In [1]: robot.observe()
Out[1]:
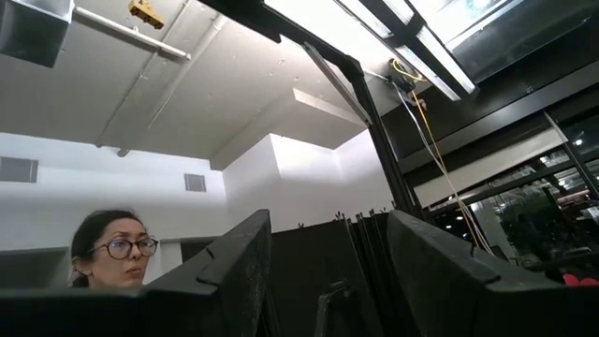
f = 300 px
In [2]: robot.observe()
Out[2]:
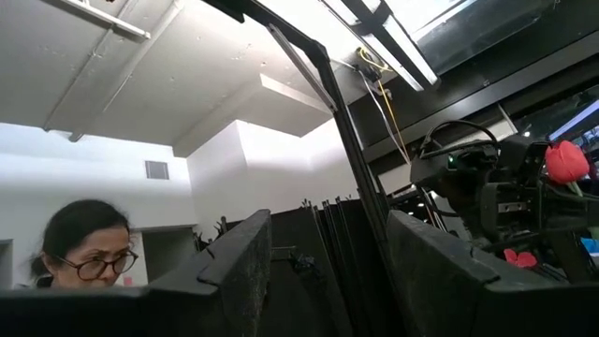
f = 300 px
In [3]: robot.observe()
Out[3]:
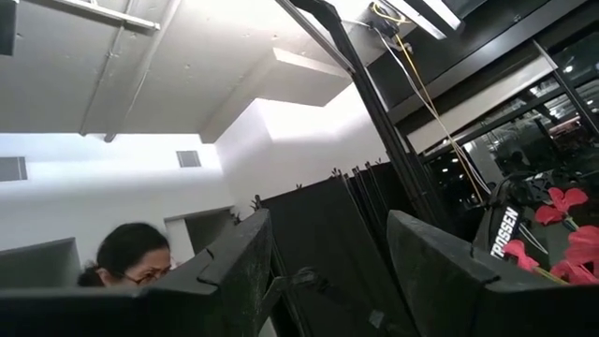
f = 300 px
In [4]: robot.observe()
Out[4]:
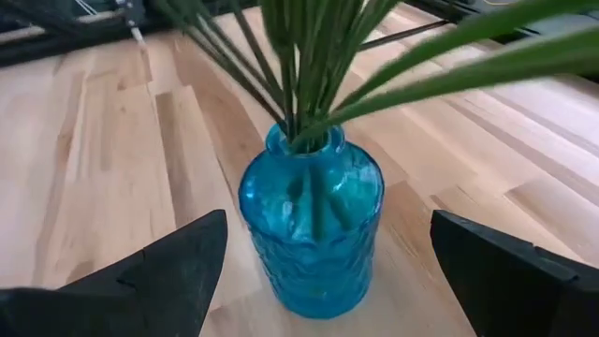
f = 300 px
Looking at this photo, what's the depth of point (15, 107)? 1.2 feet.
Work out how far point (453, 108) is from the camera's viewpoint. 1.0 feet.
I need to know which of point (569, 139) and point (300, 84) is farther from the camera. Point (569, 139).
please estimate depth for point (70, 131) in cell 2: 10.0 feet.
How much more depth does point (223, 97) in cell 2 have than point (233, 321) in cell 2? 10.7 feet.
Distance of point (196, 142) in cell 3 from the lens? 13.0 feet.
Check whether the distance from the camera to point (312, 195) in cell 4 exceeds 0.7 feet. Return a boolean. False
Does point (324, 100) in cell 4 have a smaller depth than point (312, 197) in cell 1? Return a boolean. True
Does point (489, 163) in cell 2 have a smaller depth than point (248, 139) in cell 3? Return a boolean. True
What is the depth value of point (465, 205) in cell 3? 11.5 feet.
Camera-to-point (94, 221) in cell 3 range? 9.1 feet.
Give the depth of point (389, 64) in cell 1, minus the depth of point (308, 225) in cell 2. 1.5 feet.
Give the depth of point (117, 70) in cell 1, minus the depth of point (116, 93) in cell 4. 6.8 feet.
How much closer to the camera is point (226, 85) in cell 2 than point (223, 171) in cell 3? 2.7 feet.
